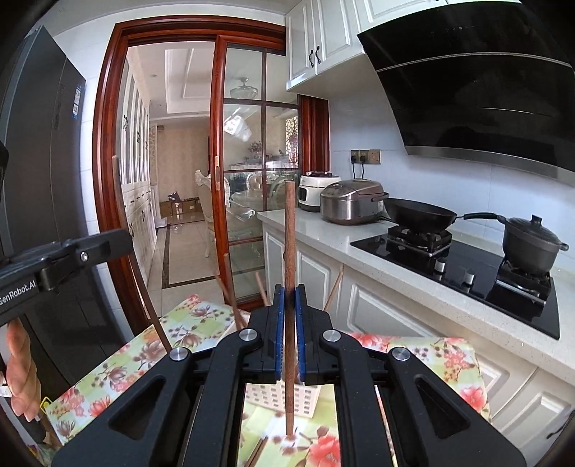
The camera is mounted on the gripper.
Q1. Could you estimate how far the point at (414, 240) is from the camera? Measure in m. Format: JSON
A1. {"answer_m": 0.735}

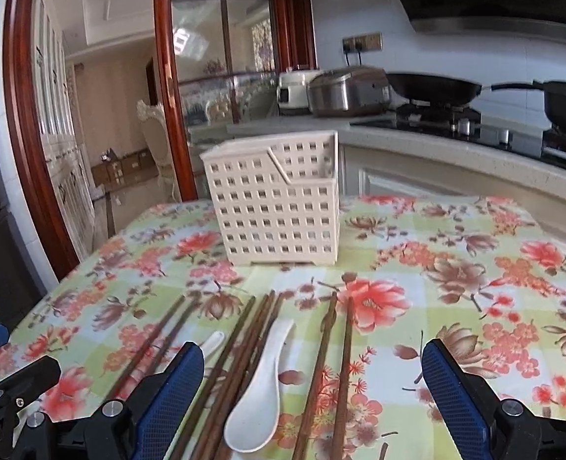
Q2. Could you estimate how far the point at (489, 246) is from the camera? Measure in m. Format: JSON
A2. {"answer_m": 0.359}

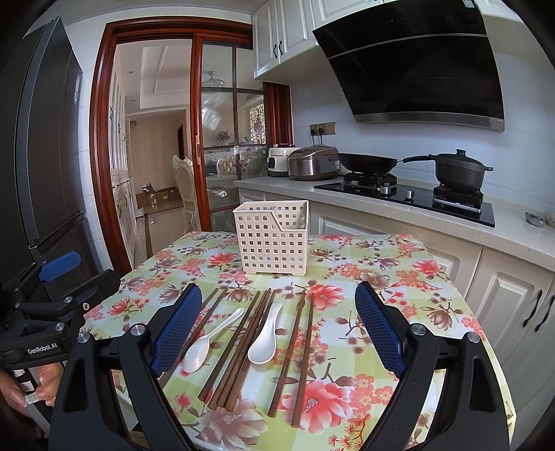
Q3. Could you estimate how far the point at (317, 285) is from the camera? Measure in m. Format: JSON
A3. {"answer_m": 0.423}

